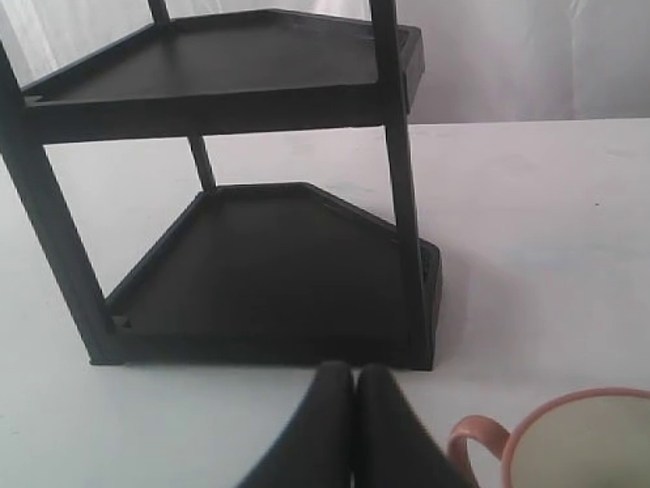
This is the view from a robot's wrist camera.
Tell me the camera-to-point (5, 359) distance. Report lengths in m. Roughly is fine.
~0.46 meters
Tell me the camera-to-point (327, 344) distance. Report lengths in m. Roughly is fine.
~0.39 meters
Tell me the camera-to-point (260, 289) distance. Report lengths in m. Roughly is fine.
~0.46 meters
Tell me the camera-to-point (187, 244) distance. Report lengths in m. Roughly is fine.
~0.54 meters
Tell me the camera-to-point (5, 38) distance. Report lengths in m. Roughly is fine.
~0.99 meters
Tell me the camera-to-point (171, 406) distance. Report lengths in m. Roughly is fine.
~0.39 meters
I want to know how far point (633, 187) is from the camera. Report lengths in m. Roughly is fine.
~0.51 meters
